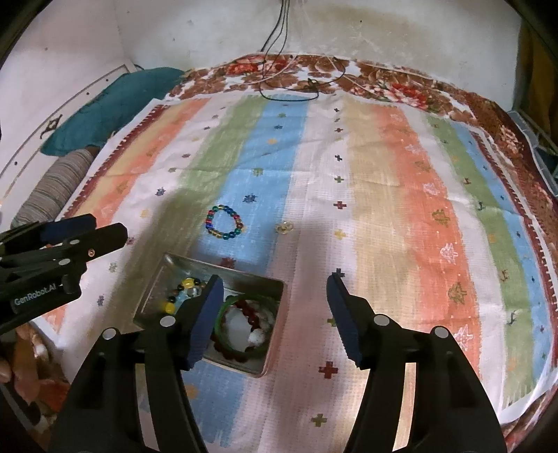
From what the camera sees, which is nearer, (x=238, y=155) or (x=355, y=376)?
(x=355, y=376)

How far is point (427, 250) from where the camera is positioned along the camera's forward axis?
26.0 cm

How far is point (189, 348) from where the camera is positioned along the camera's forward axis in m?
0.063

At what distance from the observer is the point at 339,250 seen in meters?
0.268

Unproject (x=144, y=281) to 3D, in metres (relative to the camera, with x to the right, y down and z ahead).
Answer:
(-0.190, 0.076, 0.255)

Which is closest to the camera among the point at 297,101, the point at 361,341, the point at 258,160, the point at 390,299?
the point at 361,341

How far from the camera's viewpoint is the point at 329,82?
2.015 ft

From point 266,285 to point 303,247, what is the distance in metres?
0.092

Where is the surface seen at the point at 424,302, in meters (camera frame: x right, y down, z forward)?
(0.187, 0.096, 0.217)

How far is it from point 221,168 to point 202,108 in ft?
1.148

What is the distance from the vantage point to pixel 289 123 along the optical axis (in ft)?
1.536

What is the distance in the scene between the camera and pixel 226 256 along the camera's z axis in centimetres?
28.1

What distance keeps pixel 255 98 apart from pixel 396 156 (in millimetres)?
455

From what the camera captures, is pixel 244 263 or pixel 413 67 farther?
pixel 413 67

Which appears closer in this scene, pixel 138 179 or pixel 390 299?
pixel 390 299

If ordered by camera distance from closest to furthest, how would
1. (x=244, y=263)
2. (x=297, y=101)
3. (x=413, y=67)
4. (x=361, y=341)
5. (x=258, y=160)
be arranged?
(x=361, y=341) < (x=244, y=263) < (x=258, y=160) < (x=297, y=101) < (x=413, y=67)

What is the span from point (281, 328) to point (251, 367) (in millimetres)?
56

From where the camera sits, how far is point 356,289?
0.777 feet

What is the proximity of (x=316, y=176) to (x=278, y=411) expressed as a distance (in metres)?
0.341

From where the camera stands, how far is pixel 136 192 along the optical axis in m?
0.370

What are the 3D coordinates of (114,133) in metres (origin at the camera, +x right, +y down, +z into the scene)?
(-0.574, -0.327, 0.530)

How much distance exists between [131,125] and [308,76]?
2.232 ft

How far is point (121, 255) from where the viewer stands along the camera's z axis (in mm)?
279
